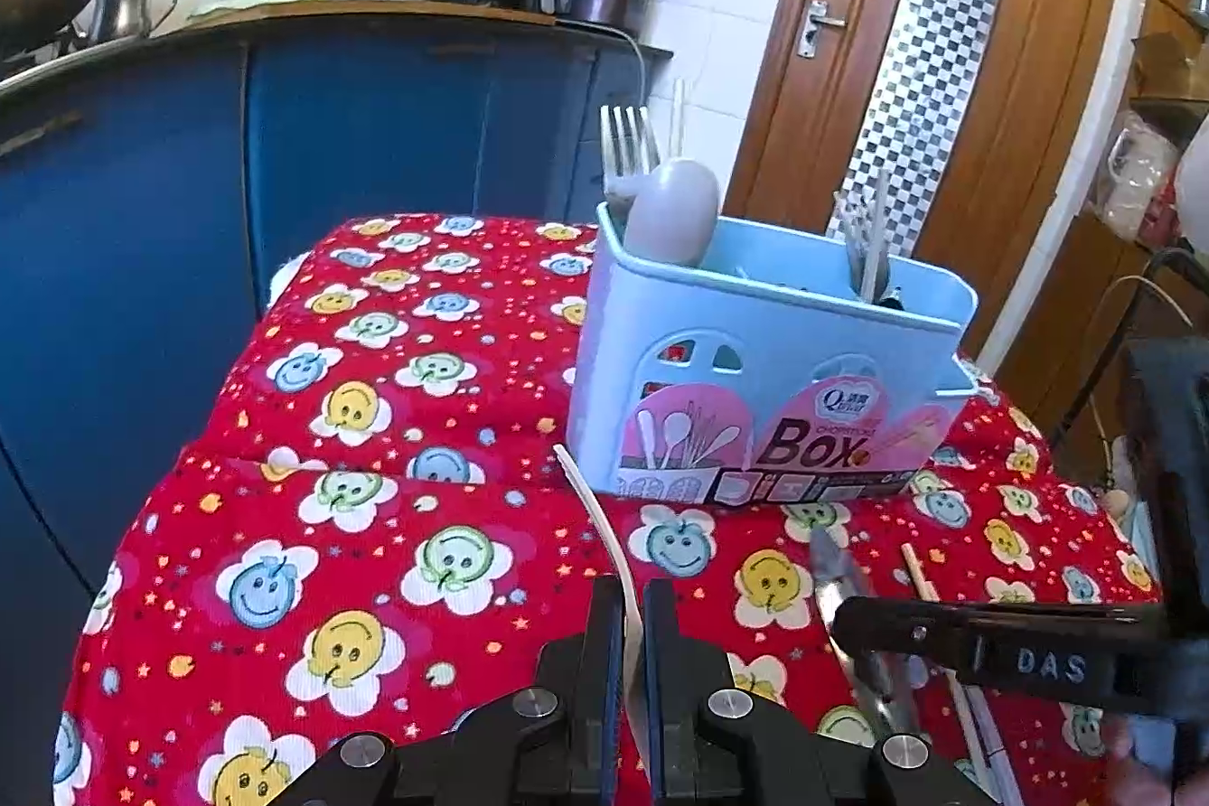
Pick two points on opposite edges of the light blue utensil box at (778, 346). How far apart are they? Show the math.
Actual size ≈ 12.3 cm
Endpoints: (763, 500), (790, 229)
Size in pixels = √((790 − 763)² + (500 − 229)²) = 272 px
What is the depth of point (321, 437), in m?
0.230
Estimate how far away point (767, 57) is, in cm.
120.0
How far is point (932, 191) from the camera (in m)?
1.250
